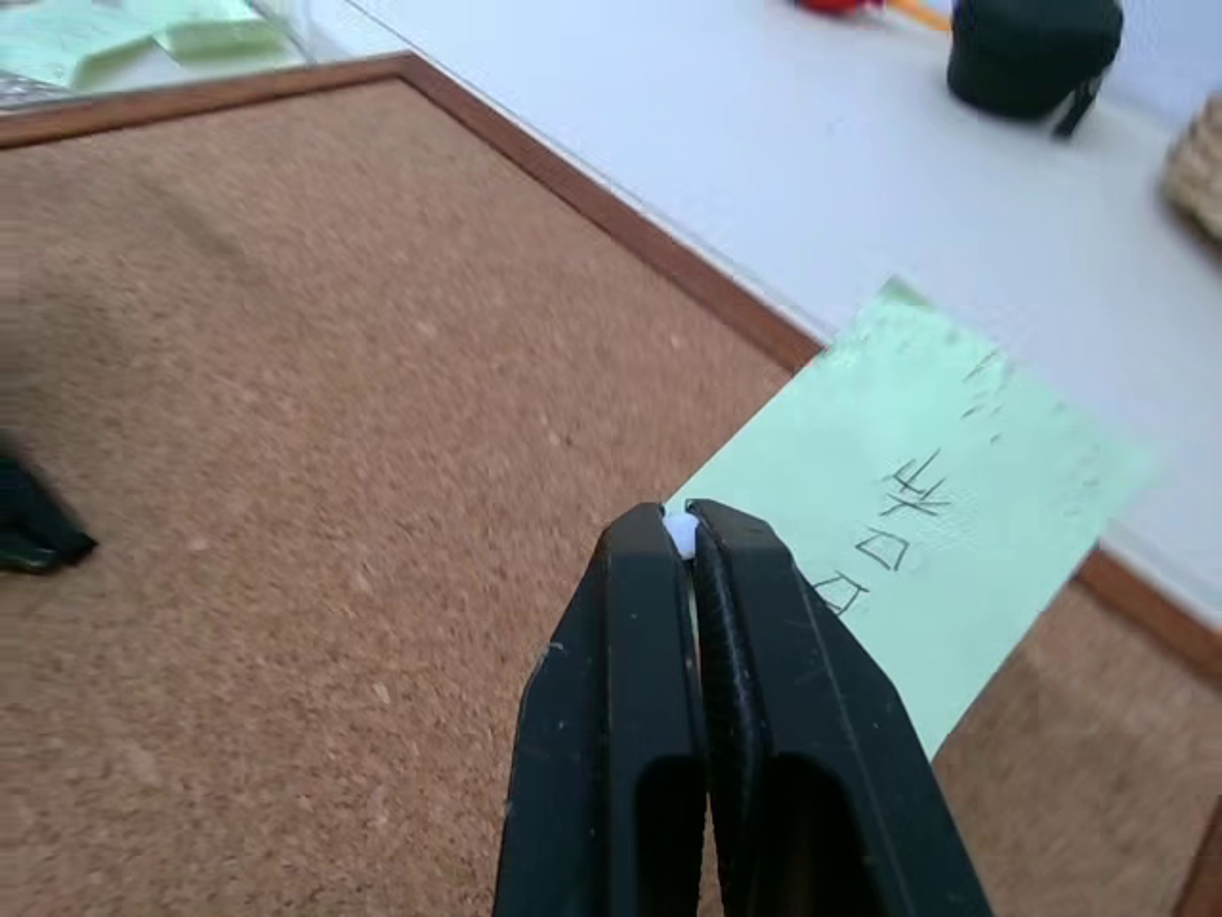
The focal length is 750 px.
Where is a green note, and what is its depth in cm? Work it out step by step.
Pixel: (930, 486)
Opposite edges: (798, 377), (1041, 608)
Size in pixels = sqrt((1041 - 798)^2 + (608 - 377)^2) = 335 px
True size: about 5.7 cm
Distance = focal length * true size / size in pixels = 750 * 5.7 / 335 = 12.8 cm
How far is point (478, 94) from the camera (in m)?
0.334
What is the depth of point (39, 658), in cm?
13.7
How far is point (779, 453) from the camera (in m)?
0.130
